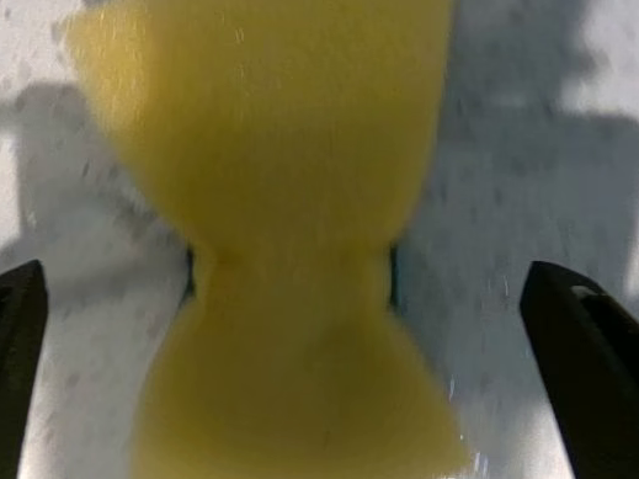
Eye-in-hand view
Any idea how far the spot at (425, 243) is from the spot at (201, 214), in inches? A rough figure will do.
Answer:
2
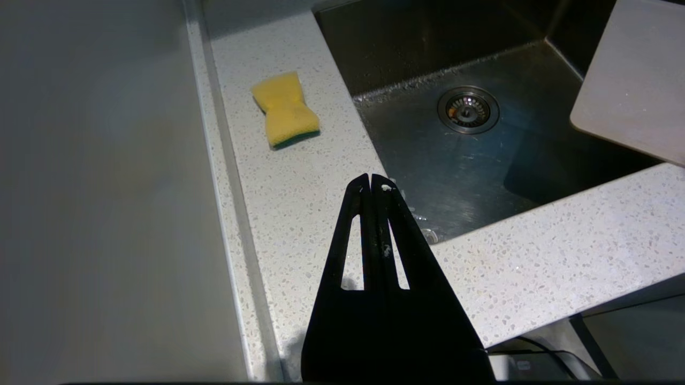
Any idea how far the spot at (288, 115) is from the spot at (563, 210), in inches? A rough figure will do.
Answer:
12
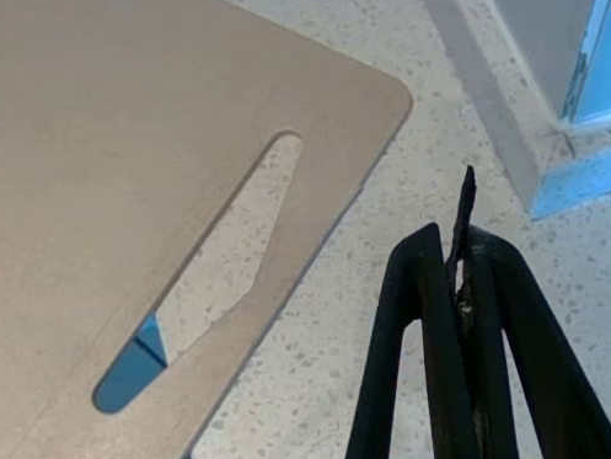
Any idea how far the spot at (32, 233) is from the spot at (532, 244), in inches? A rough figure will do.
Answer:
9
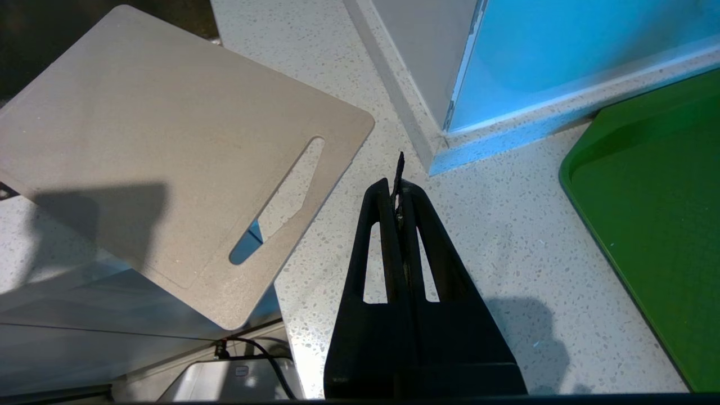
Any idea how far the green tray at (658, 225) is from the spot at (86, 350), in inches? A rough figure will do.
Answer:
35
